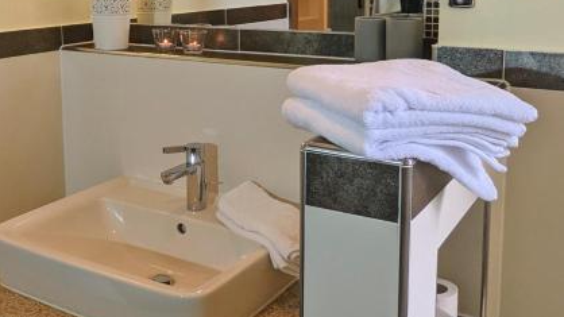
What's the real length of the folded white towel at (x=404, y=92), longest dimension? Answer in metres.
0.39 m

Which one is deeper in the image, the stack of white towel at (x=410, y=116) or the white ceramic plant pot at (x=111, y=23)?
The white ceramic plant pot

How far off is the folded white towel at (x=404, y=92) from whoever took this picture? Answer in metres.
1.60 m

